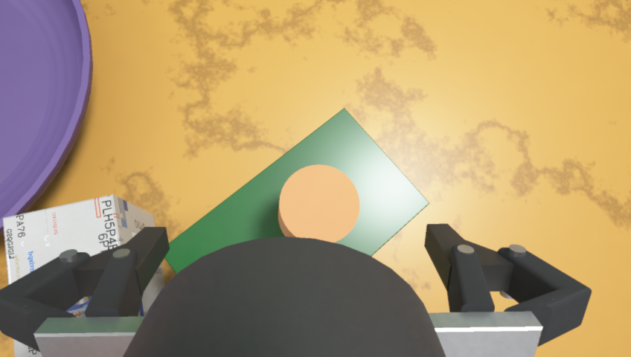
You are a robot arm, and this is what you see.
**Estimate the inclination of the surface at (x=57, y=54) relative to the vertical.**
66°

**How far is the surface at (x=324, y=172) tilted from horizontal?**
0°

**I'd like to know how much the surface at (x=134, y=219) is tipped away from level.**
90°

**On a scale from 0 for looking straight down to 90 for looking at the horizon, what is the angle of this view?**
15°

